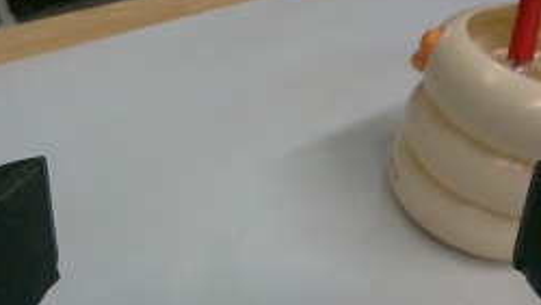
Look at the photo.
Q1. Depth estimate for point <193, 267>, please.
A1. ~9 inches

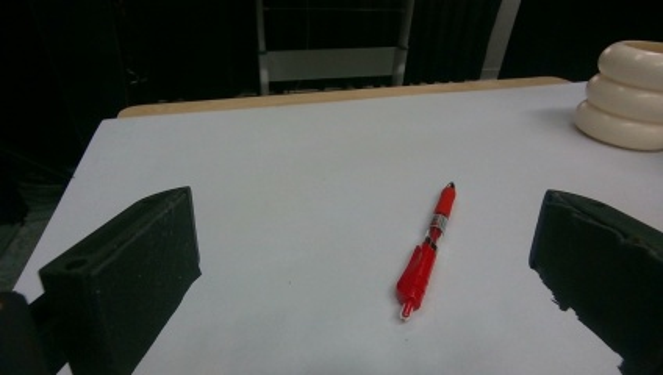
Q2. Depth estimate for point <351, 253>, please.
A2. ~9 inches

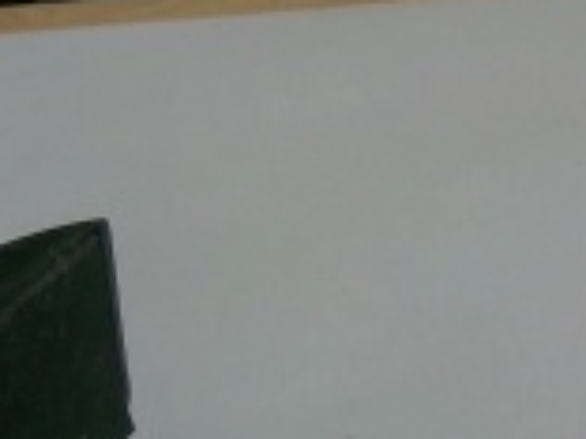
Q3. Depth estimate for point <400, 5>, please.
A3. ~17 inches

